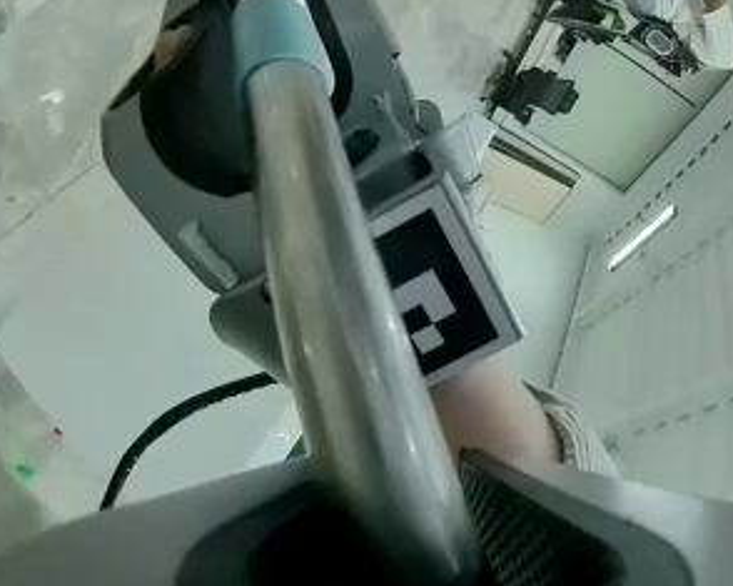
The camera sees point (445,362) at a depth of 10.5 cm.
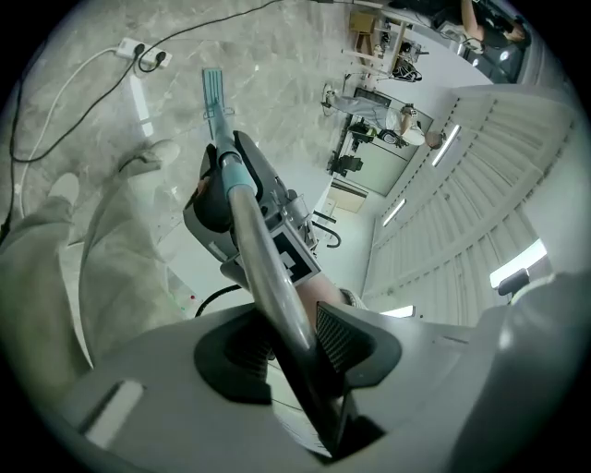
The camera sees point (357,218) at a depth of 540.8 cm.
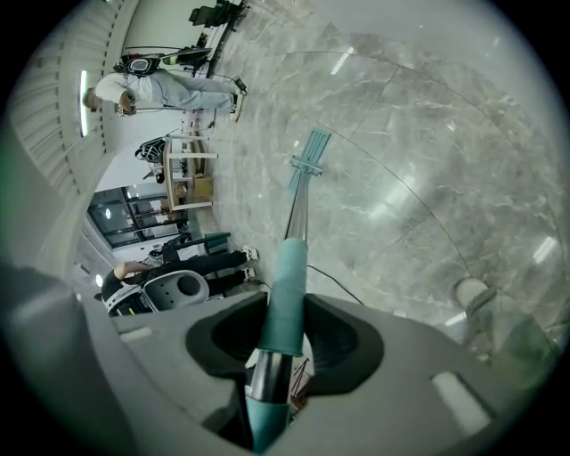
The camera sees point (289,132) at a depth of 67.1 cm.
